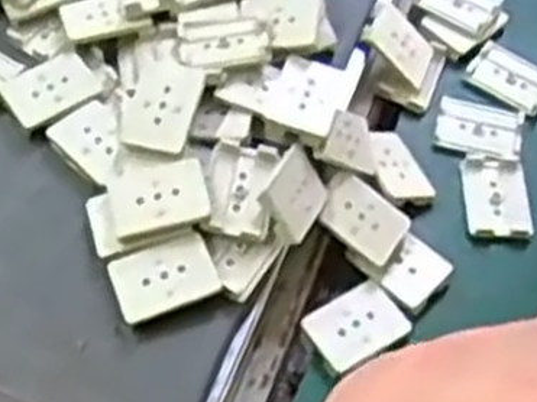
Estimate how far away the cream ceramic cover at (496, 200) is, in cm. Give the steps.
Edge pixels: (495, 159), (495, 241)
True size: about 3.6 cm
Size in the image = 241 - 159 = 82 px
Focal length: about 1080 px
Depth = focal length * true size / size in the image = 1080 * 3.6 / 82 = 47.4 cm
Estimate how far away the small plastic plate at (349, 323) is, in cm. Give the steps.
Edge pixels: (314, 351), (396, 303)
True size: about 3.8 cm
Size in the image = sqrt((396 - 314)^2 + (351 - 303)^2) = 95 px
Depth = focal length * true size / size in the image = 1080 * 3.8 / 95 = 43.2 cm
